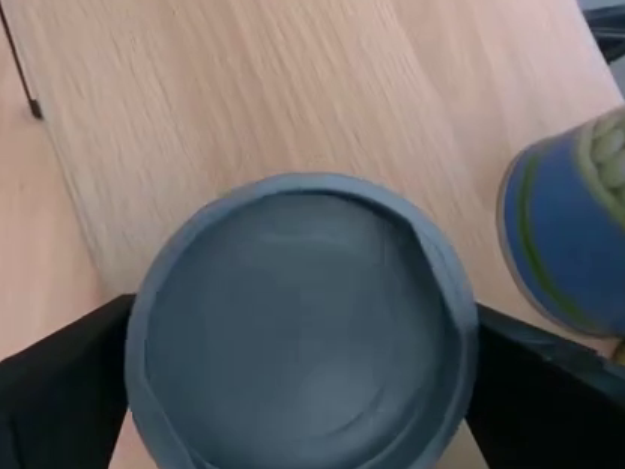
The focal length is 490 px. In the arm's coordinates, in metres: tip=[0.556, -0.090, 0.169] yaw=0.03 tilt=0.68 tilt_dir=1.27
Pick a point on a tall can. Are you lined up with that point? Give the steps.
Tall can: pixel (618, 188)
Going straight down, the gripper lands at: (296, 310)
Offset right in the picture ≈ 0.078 m
Offset up in the picture ≈ 0.031 m
Picture right, in the arm's axes = (cos(yaw), sin(yaw)) = (cos(0.03), sin(0.03)) = (1.000, 0.030)
Picture up, in the arm's axes = (-sin(yaw), cos(yaw)) = (-0.030, 1.000)
Move = offset right × picture right + offset up × picture up = 0.078 × (1.000, 0.030) + 0.031 × (-0.030, 1.000) = (0.077, 0.033) m
Goal = tip + move = (0.556, -0.090) + (0.077, 0.033) = (0.633, -0.057) m
Distance to move = √(0.077² + 0.033²) = 0.084 m
Lined up (within 0.02 m)? 0.084 ≥ 0.02, so no
